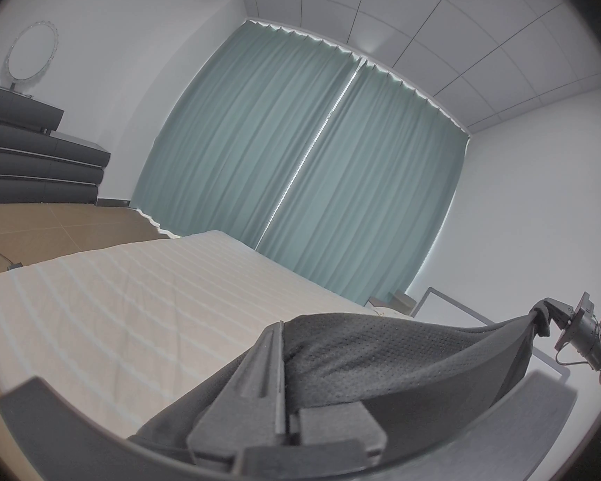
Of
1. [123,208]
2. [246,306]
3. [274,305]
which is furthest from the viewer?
[123,208]

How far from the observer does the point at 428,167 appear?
5.527ft

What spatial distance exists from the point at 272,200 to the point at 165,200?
1187 mm

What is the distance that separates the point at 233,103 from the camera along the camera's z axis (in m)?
1.501

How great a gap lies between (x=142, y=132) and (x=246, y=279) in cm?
192.9

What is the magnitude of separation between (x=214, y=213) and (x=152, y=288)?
1350 millimetres

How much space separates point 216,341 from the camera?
406 millimetres

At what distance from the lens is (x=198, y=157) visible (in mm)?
1564

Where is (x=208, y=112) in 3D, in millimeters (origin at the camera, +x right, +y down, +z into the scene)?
(-957, -1353, 1500)

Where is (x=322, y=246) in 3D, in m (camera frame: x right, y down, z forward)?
(0.216, 0.059, 1.732)

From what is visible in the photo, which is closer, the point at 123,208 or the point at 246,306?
the point at 246,306

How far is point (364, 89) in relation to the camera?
5.043 ft

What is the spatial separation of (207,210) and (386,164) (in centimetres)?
186.2

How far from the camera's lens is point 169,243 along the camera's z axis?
726 mm

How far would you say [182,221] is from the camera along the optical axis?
163.9 cm

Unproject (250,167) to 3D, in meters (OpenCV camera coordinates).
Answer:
(-0.472, -0.694, 1.602)

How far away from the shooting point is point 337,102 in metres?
1.545

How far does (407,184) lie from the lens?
1697mm

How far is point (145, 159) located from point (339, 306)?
2449 millimetres

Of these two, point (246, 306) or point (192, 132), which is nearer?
point (246, 306)

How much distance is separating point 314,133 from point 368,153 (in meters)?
0.572

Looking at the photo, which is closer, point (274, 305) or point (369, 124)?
point (274, 305)

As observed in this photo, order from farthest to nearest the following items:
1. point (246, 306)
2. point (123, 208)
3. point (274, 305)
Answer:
point (123, 208), point (274, 305), point (246, 306)
